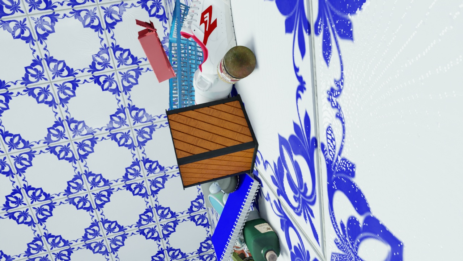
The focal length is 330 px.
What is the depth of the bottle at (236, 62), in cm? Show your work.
Edges: (217, 65), (256, 65)
Real size ~ 7.3 cm
Size in pixels = 256 - 217 = 39 px
Distance = focal length * real size / size in pixels = 330 * 7.3 / 39 = 61.8 cm
